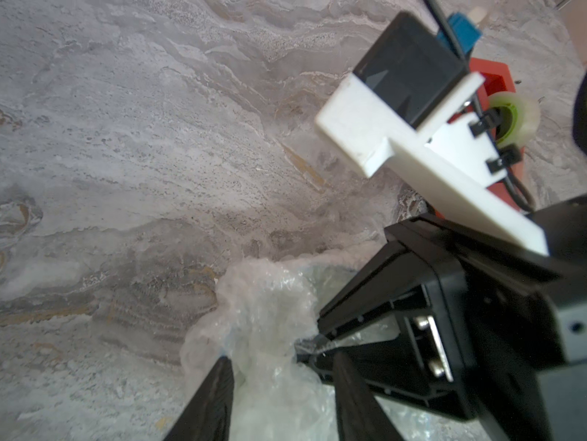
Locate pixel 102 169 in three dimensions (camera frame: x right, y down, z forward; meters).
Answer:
(-0.126, -0.031, 0.158)

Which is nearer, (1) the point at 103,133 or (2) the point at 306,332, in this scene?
(2) the point at 306,332

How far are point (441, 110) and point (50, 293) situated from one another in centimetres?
20.9

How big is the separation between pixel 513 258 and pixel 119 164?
0.212 meters

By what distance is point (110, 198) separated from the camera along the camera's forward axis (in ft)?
0.511

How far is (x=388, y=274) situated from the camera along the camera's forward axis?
11.2 centimetres

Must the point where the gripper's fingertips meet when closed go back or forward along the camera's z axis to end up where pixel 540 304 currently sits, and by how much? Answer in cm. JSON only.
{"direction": "back", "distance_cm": 2.4}

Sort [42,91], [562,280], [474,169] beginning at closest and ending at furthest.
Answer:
[562,280] < [474,169] < [42,91]

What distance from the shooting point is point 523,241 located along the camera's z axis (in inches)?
3.50

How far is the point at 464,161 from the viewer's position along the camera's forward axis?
0.102m

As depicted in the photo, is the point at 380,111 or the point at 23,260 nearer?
the point at 380,111

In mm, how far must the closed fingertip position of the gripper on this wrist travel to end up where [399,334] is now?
58

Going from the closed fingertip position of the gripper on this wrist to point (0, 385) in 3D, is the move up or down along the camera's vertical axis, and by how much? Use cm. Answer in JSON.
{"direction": "down", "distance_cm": 2.8}

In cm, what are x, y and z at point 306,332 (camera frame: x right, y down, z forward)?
(0.6, 5.0, 11.9)

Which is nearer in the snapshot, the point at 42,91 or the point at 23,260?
the point at 23,260

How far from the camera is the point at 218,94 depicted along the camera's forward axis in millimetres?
199

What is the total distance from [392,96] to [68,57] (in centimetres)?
21.5

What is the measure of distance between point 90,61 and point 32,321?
0.162 meters

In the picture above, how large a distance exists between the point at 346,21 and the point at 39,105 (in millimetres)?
281

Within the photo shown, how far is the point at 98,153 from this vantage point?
0.159 m

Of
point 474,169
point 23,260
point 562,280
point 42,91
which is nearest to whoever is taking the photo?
point 562,280

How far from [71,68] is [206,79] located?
89 millimetres

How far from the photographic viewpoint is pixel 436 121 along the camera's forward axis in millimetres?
87

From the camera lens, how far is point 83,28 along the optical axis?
0.174 m

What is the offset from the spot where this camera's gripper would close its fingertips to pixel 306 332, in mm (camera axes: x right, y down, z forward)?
(10, -2, 24)

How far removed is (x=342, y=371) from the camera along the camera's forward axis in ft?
0.272

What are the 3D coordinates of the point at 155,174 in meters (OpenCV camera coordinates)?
(-0.096, -0.030, 0.169)
